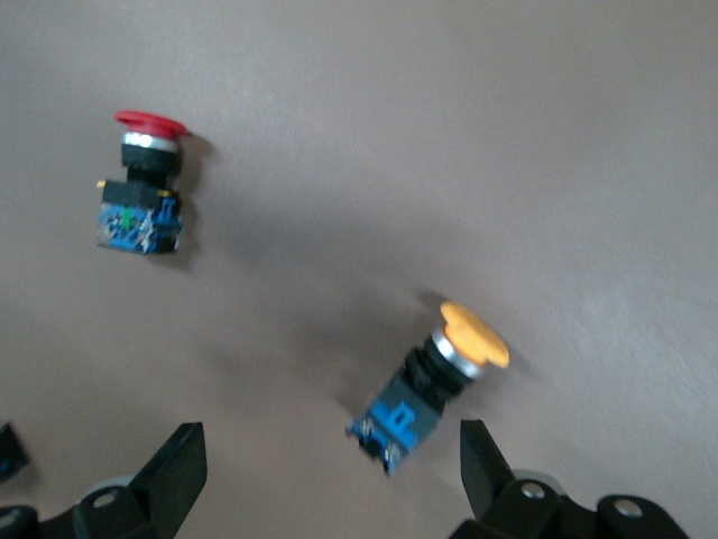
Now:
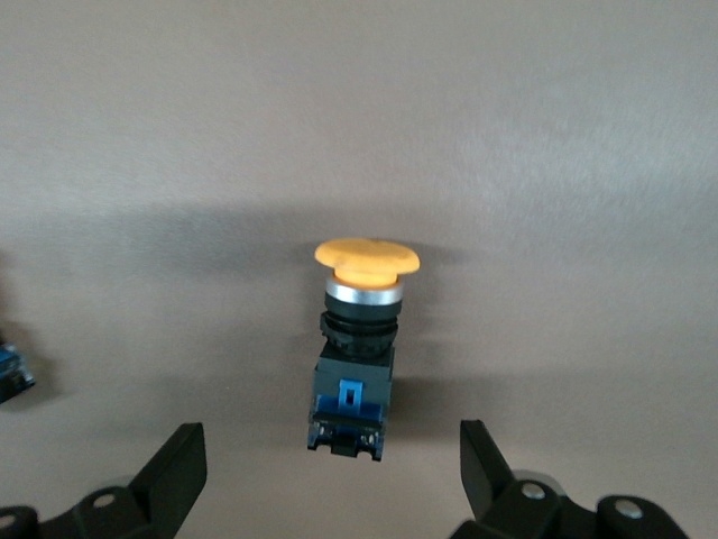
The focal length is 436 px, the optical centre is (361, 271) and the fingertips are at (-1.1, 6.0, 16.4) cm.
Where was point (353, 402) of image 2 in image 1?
[400, 424]
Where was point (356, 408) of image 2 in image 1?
[398, 428]
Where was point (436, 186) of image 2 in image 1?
[549, 315]
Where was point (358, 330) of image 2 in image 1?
[436, 378]
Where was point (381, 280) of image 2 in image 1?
[475, 356]
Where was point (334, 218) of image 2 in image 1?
[464, 288]
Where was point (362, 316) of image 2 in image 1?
[446, 370]
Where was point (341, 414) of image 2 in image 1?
[385, 425]
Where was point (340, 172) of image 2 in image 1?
[489, 260]
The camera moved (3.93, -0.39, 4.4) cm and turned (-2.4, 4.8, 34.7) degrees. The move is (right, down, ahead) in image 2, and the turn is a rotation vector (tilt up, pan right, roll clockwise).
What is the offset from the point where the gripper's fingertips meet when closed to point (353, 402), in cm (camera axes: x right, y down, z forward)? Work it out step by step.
In image 1: (400, 424)
Lens distortion: small
Without the rotation = (400, 424) rotated by (2.4, -4.8, -34.7) degrees = (438, 366)
Parallax in x = 438 - 353 = 85 px
Pixels from centre = 438 - 361 = 77 px
Depth = (focal length · move right - pixels from centre · move ahead) / parallax = (436 · 3.93 - 77 · 4.4) / 85 = (1713.48 - 338.8) / 85 = 1374.68 / 85 = 16.2 cm
Right of the camera = (x - centre x) · depth / focal length = (353 - 361) · 16.2 / 436 = -0.3 cm
Down from the camera = (y - centre y) · depth / focal length = (402 - 271) · 16.2 / 436 = 4.9 cm
Offset = (right, down, depth) - fingertips = (-0.3, 4.9, 16.2) - (-1.1, 6.0, 16.4) = (0.8, -1.1, -0.2) cm
Would the fingertips close on that exact spot? maybe
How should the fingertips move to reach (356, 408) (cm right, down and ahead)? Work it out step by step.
In image 1: (398, 428)
Lens distortion: small
Without the rotation = (398, 428) rotated by (2.4, -4.8, -34.7) degrees = (439, 370)
Parallax in x = 439 - 356 = 83 px
Pixels from centre = 439 - 361 = 78 px
Depth = (focal length · move right - pixels from centre · move ahead) / parallax = (436 · 3.93 - 78 · 4.4) / 83 = (1713.48 - 343.2) / 83 = 1370.28 / 83 = 16.5 cm
Right of the camera = (x - centre x) · depth / focal length = (356 - 361) · 16.5 / 436 = -0.2 cm
Down from the camera = (y - centre y) · depth / focal length = (408 - 271) · 16.5 / 436 = 5.2 cm
Offset = (right, down, depth) - fingertips = (-0.2, 5.2, 16.5) - (-1.1, 6.0, 16.4) = (0.9, -0.8, 0.1) cm
Would the fingertips close on that exact spot? yes
